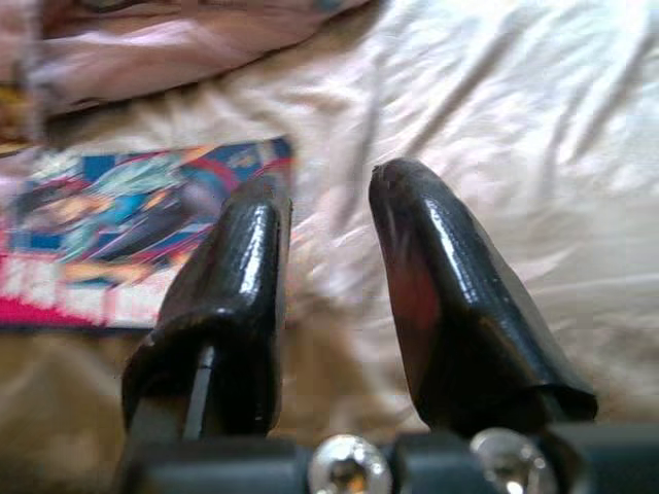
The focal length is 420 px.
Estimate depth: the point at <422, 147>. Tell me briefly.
31.7 cm or so.

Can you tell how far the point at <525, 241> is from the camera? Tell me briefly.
26.0 cm, roughly.

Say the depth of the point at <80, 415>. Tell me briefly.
The depth is 24.0 cm.

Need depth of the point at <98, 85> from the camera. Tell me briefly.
About 35.9 cm.

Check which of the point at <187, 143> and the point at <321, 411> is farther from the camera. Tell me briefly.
Probably the point at <187, 143>.

